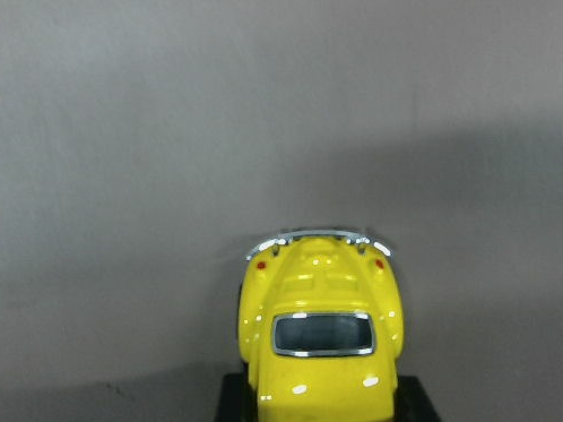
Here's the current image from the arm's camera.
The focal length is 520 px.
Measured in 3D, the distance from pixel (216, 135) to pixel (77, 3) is 5.5 cm.
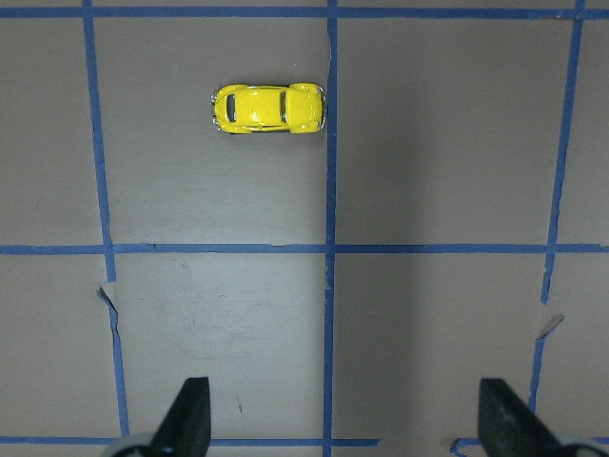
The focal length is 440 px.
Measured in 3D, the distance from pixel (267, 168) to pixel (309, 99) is 8.5 cm.
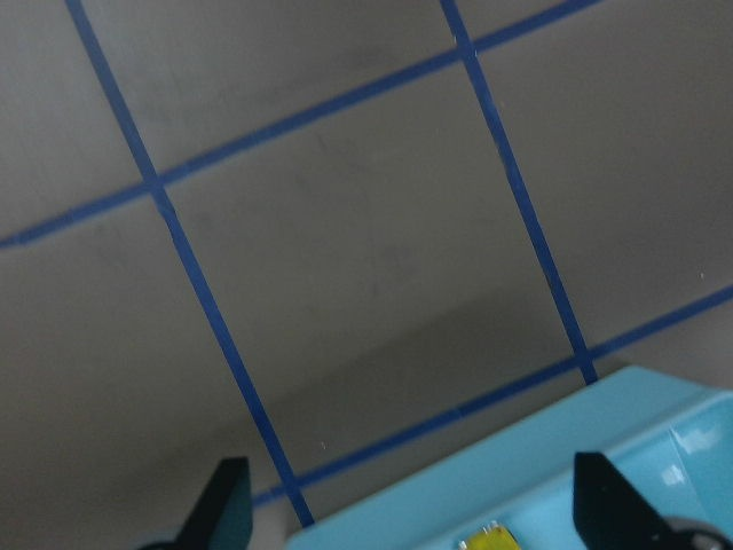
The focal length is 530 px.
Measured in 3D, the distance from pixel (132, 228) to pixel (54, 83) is 11.4 cm.
